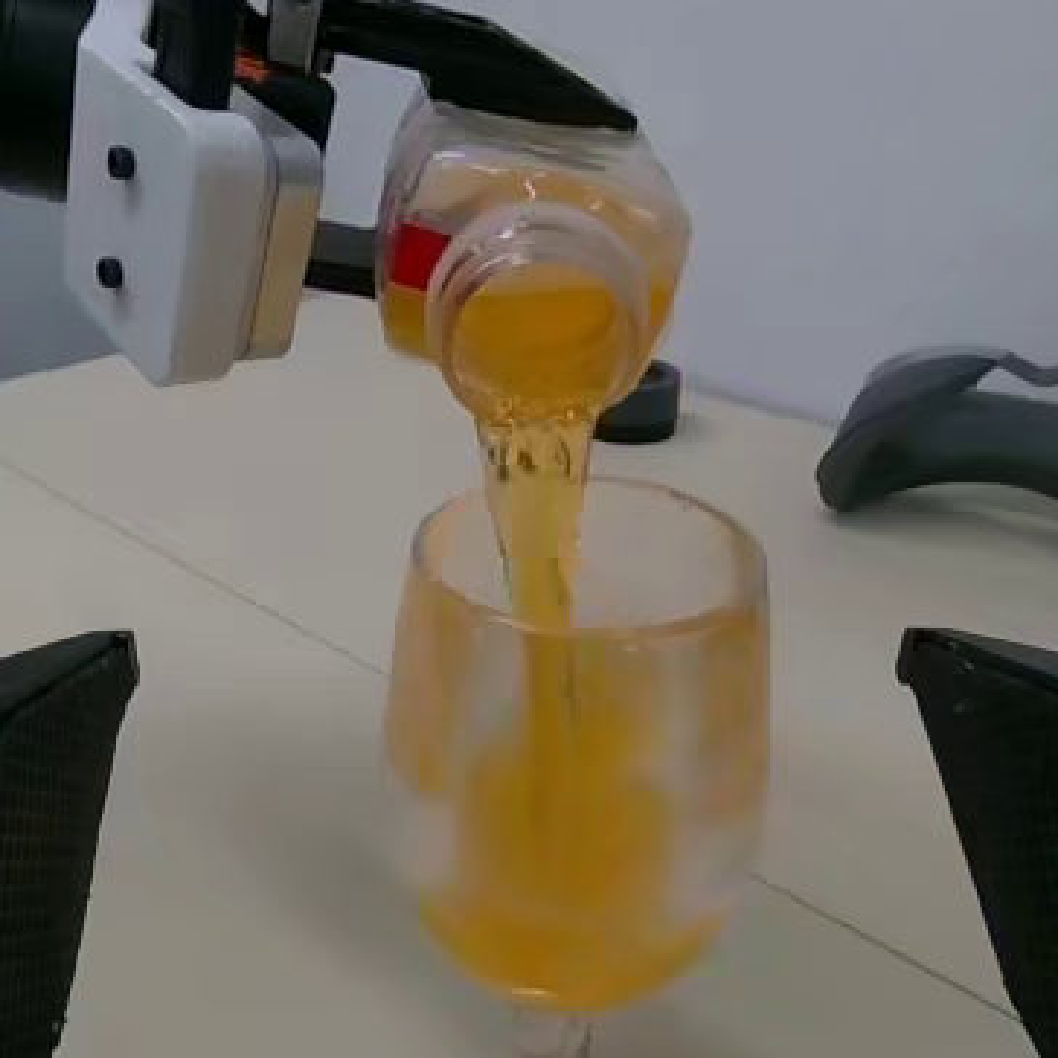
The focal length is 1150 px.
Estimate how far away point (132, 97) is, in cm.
19.1
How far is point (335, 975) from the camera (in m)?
0.31
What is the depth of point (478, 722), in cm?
17.0
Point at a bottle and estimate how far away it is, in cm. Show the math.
Location: (530, 236)
Edge pixels: (379, 244), (671, 295)
Apparent span = √((671 − 379)² + (295 − 244)²) = 296 px
Physical span ≈ 5.3 cm
Depth = focal length × physical span ÷ apparent span = 1150 × 5.3 ÷ 296 = 20.6 cm
